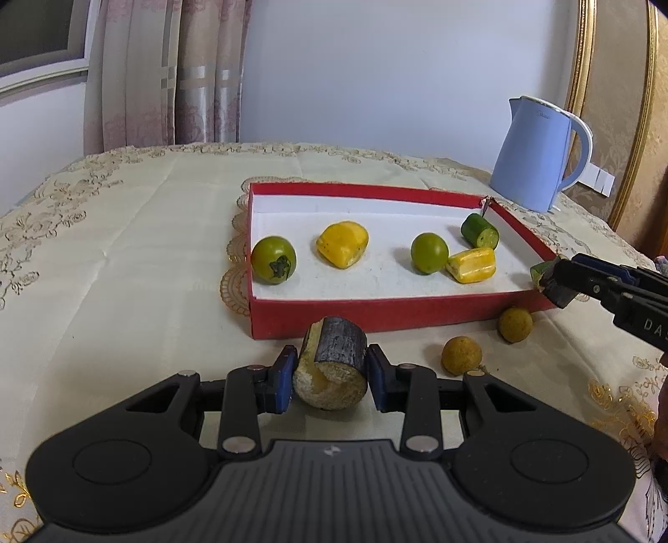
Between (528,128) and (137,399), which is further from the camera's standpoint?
(528,128)

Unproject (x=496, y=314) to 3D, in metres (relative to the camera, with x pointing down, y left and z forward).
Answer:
(0.029, -0.135, 0.232)

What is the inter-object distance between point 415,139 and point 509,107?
0.415 meters

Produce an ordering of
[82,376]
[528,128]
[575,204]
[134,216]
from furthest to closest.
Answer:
1. [575,204]
2. [528,128]
3. [134,216]
4. [82,376]

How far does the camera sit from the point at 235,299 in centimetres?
21.9

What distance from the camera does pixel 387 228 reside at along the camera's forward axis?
1.104 feet

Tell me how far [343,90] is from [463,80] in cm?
46.8

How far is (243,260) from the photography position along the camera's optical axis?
25.8 centimetres

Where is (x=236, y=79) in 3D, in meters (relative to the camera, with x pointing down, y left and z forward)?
(-0.750, 0.361, 0.965)

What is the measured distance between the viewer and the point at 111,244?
0.816 ft

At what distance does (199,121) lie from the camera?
77.7 centimetres

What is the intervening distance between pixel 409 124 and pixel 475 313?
1.083m

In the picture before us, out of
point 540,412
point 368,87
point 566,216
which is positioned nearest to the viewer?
point 540,412

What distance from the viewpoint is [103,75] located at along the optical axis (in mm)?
516

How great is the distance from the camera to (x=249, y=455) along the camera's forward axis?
56mm

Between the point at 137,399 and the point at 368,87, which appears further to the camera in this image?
the point at 368,87

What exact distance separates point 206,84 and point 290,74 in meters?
0.459

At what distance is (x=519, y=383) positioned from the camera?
18.5 centimetres

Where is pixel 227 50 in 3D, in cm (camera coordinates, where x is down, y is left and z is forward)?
(-79.3, 36.2, 82.4)

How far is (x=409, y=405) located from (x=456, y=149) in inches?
49.28

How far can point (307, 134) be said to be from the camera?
1187 mm

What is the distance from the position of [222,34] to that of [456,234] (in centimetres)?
100.7

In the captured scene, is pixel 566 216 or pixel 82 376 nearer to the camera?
pixel 82 376
